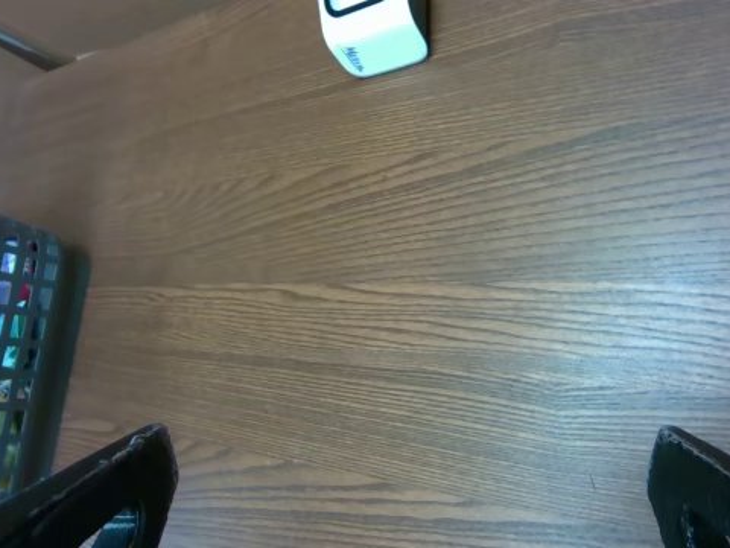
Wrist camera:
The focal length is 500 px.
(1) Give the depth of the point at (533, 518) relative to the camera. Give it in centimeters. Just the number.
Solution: 33.6
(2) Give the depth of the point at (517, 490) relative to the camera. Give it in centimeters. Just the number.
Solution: 34.5
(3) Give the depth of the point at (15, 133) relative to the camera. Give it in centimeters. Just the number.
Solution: 91.7
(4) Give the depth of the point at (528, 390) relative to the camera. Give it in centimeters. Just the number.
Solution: 35.4
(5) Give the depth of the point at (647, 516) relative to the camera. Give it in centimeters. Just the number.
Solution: 29.8
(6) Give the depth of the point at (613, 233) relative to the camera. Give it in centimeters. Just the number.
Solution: 34.2
